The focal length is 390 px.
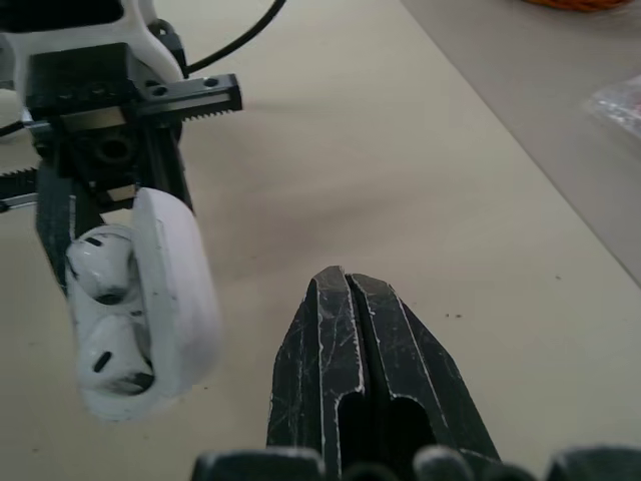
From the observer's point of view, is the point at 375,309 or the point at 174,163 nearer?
the point at 375,309

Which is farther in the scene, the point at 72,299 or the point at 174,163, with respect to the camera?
the point at 174,163

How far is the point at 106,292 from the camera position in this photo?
0.092 meters

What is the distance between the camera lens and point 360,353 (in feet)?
0.214

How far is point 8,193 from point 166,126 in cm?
6.6

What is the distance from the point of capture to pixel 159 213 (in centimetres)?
8.6

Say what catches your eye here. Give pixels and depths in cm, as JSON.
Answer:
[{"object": "case", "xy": [140, 312], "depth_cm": 9.4}]

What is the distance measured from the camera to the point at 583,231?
10.07 inches

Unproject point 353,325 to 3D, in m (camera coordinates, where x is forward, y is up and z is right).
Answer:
(0.070, -0.015, 0.005)

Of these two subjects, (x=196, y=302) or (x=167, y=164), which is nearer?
(x=196, y=302)

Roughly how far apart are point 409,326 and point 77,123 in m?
0.126

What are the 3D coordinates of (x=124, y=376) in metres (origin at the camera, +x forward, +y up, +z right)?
(0.088, -0.031, -0.045)

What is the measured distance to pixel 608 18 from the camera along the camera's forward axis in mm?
374

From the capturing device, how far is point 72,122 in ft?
0.422

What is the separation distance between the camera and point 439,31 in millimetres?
359

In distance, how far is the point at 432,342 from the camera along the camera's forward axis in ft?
0.230

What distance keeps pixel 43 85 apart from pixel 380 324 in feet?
0.436
